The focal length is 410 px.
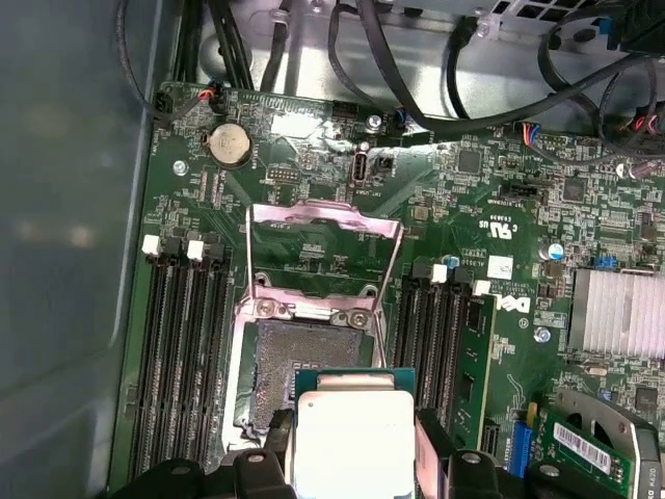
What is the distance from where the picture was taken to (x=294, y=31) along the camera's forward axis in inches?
8.89

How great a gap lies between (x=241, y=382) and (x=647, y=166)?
0.797ft

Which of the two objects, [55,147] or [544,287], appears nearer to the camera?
[55,147]

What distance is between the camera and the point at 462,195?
0.215m

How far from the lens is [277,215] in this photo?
0.159m

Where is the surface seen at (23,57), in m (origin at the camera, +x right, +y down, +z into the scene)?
(-0.087, -0.056, 0.115)

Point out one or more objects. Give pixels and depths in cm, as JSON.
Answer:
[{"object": "cpu", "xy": [353, 438], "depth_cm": 14.7}, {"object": "open socket", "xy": [286, 364], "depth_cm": 20.5}]

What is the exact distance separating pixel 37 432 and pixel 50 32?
135 millimetres

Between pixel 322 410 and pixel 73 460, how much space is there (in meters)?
0.117

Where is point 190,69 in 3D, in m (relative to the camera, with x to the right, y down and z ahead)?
(-0.076, -0.101, 0.222)

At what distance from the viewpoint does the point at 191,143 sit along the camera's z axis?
20.8 centimetres

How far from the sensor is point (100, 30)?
15.4 cm

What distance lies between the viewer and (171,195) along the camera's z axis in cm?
20.7

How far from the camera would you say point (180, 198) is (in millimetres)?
207

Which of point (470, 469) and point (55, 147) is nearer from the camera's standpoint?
point (470, 469)

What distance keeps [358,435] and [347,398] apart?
0.045ft

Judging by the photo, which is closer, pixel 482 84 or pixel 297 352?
pixel 297 352

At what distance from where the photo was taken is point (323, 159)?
21.1 centimetres
